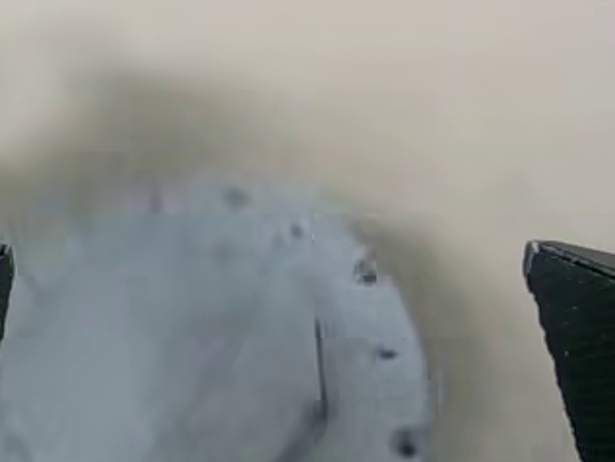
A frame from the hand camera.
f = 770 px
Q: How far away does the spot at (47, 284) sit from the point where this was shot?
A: approx. 0.184 meters
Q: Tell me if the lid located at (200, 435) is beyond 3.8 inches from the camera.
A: yes
